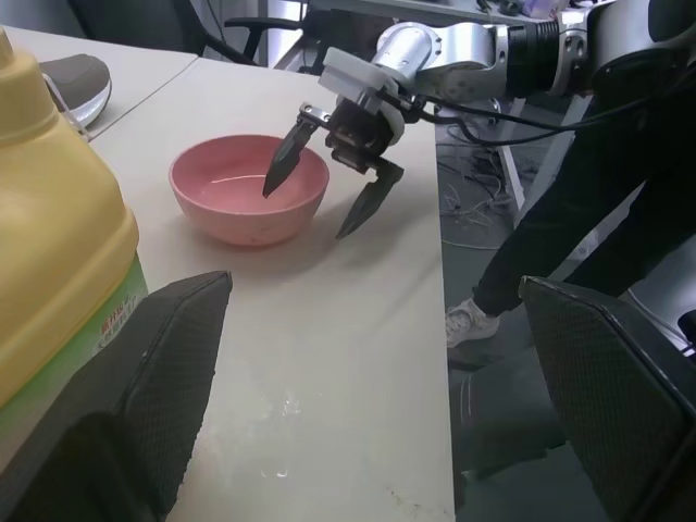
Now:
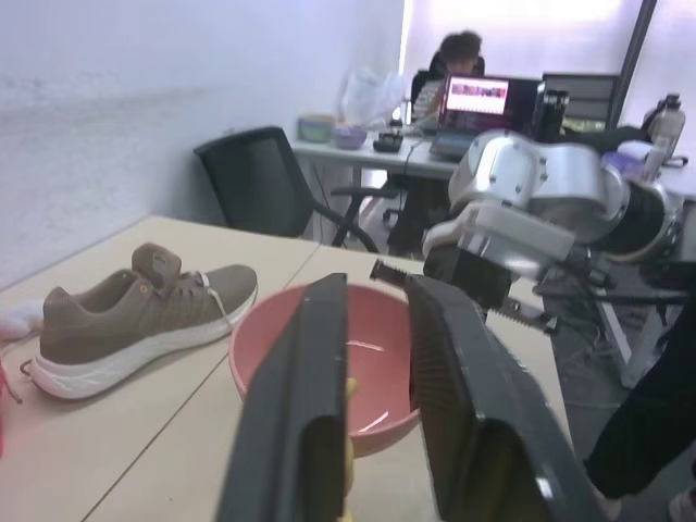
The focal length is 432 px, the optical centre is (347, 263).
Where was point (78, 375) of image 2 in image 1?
out of view
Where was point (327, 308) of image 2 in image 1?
on the gripper
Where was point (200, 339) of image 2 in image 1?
hidden
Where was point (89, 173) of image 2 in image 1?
out of view
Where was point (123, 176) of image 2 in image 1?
out of view
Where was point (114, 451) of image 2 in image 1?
out of view
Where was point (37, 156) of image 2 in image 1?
out of view
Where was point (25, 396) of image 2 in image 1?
out of view
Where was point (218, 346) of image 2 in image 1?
hidden
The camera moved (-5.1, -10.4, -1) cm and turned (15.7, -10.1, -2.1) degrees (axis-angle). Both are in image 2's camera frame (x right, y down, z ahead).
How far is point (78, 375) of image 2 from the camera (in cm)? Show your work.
In image 1: out of view, so can't triangulate
Depth ~ 42.4 cm
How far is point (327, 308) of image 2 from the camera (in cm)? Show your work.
In image 1: it moves with the camera, so can't triangulate
Depth ~ 7.6 cm
